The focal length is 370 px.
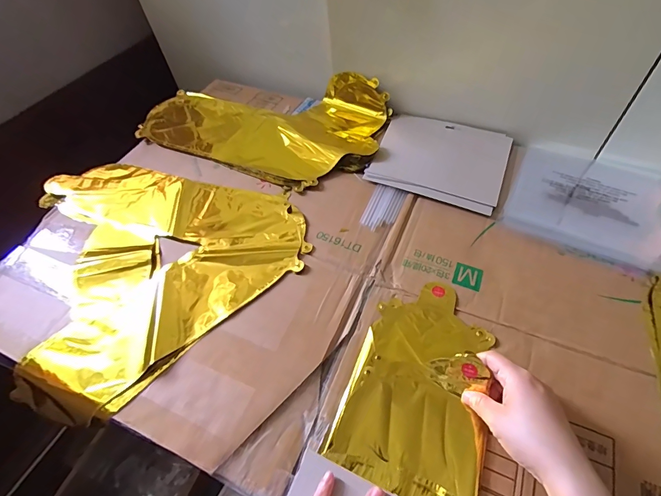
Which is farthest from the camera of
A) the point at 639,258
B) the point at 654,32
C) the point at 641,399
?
the point at 654,32

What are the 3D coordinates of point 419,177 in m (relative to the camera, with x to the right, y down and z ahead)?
(0.137, -0.108, 0.550)

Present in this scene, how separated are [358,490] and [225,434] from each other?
0.136 meters

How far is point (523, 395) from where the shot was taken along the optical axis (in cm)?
30.5

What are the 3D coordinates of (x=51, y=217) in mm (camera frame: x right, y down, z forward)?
(-417, -46, 574)

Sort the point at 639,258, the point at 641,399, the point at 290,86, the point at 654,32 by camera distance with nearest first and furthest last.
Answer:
the point at 641,399, the point at 639,258, the point at 654,32, the point at 290,86

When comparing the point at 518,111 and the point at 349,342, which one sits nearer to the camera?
the point at 349,342

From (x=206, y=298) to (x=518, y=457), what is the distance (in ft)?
1.174

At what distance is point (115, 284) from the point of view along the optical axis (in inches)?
18.61

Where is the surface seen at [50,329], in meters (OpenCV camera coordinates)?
(-0.330, 0.095, 0.461)

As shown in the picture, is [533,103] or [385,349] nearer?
[385,349]

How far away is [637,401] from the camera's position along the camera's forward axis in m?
0.355

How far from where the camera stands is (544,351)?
386mm

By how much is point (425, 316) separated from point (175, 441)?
0.939 feet

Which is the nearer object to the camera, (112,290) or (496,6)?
(112,290)

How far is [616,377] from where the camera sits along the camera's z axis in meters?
0.367

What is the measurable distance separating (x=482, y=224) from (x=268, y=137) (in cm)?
36.9

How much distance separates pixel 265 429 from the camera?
0.375 meters

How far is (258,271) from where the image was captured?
1.544ft

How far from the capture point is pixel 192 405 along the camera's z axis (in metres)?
0.394

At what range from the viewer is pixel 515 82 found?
622mm

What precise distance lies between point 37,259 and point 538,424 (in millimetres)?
621

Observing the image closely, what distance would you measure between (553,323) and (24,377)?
0.590 metres
